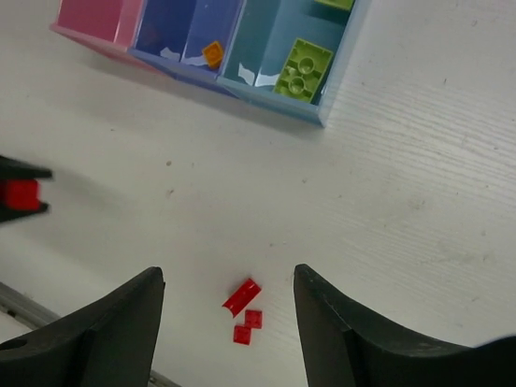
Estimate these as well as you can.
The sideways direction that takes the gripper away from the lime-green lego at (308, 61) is left.
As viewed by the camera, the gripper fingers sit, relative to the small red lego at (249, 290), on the left.
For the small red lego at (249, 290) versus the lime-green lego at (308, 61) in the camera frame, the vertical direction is down.
